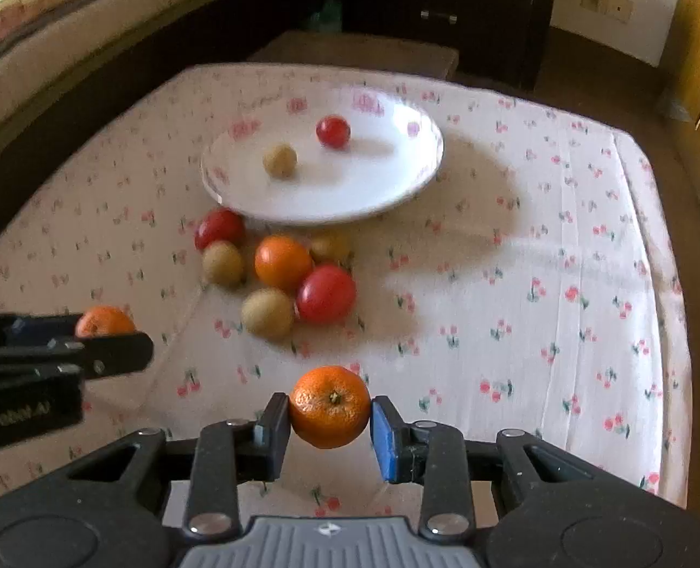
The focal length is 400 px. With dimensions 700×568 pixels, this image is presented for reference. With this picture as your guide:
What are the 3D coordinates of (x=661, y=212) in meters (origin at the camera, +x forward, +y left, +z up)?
(0.281, -0.282, 0.070)

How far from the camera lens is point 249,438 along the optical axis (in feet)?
0.326

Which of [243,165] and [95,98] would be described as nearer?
[243,165]

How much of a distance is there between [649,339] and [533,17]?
0.915 meters

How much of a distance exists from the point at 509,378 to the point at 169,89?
19.84 inches

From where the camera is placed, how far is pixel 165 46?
472 millimetres

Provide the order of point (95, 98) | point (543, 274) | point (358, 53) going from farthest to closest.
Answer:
point (358, 53)
point (95, 98)
point (543, 274)

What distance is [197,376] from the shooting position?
8.60 inches

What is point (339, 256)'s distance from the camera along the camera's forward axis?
9.82 inches

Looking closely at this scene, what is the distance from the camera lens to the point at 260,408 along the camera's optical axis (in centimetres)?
20.7

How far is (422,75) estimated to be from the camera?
44.9 cm

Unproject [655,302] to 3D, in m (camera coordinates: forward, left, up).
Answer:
(0.229, -0.220, -0.009)

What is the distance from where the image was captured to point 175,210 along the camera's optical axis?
0.300 meters

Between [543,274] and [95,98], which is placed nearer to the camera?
[543,274]

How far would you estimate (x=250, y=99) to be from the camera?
0.407 meters

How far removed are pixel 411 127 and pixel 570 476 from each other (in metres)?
0.306

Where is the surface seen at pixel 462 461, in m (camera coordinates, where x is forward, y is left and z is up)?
(0.077, -0.024, -0.037)

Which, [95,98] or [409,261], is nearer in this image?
[409,261]

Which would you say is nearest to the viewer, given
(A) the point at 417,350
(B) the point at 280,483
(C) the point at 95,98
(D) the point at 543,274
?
(B) the point at 280,483

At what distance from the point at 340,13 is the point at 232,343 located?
1007mm

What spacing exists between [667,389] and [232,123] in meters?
0.386

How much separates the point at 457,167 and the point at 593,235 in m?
0.124

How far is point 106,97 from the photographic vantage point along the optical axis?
1.322ft
